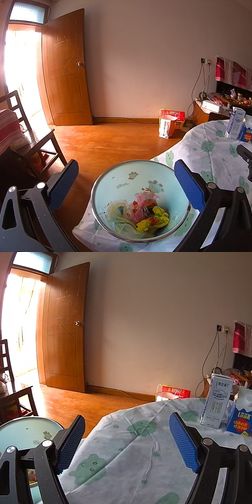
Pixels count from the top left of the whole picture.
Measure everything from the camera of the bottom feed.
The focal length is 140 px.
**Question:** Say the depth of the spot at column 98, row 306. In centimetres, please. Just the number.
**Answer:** 161.2

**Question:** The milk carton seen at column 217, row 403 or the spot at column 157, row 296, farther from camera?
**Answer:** spot at column 157, row 296

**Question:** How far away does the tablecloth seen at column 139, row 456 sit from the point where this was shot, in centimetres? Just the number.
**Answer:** 20.7

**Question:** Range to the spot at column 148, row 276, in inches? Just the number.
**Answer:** 52.9

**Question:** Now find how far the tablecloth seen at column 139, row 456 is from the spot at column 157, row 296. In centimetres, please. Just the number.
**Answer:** 166.2

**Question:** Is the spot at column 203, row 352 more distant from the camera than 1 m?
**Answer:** yes

